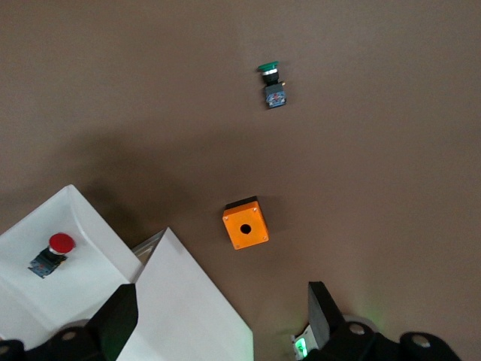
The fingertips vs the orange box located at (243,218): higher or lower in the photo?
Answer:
Lower.
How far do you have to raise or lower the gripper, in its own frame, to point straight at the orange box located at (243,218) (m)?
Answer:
Down 0.060 meters.
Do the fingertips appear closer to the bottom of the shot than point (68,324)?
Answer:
No.
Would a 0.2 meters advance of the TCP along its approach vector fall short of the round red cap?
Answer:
Yes.
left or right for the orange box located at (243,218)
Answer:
Right.
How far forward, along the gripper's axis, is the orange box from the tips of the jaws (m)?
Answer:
Around 0.407 meters.
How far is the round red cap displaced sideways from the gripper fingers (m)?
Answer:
Left 0.293 meters.
